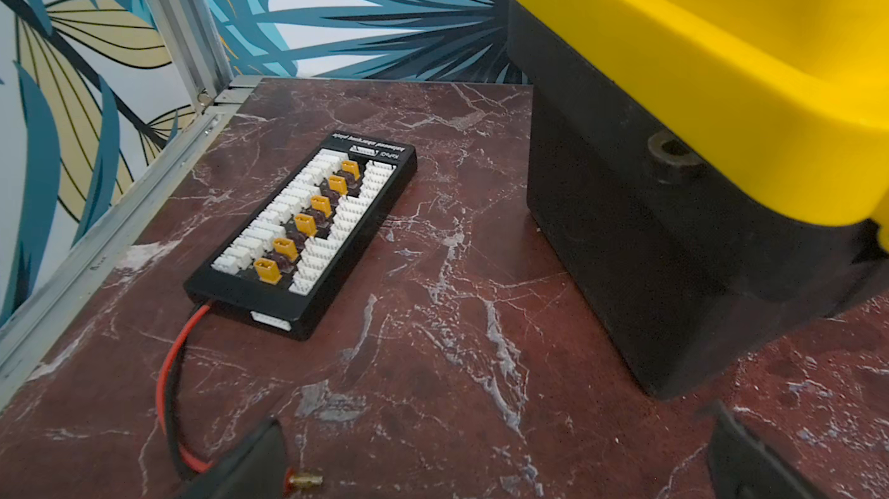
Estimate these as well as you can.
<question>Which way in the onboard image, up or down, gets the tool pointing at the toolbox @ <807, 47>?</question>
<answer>up</answer>
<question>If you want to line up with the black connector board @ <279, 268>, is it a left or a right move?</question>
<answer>left</answer>
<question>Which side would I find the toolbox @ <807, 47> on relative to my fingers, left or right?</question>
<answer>right</answer>
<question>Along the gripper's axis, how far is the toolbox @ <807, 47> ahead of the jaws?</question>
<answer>approx. 3.8 centimeters</answer>
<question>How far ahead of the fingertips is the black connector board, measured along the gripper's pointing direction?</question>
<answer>approx. 12.4 centimeters</answer>
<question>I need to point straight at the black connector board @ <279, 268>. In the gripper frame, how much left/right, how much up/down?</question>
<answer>11.6 centimeters to the left / 4.9 centimeters down</answer>
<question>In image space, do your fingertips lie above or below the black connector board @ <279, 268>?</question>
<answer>below</answer>
